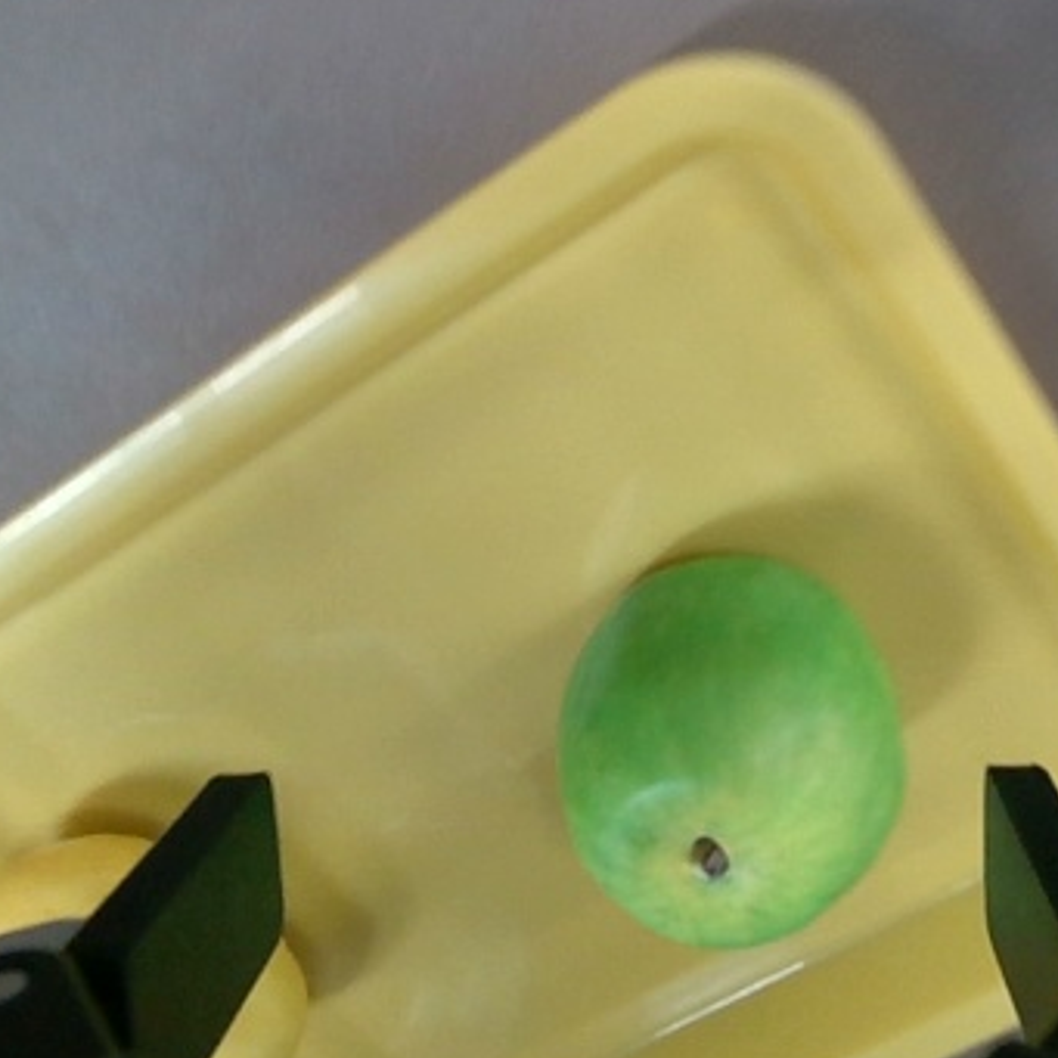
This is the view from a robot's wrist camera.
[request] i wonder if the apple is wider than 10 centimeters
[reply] no
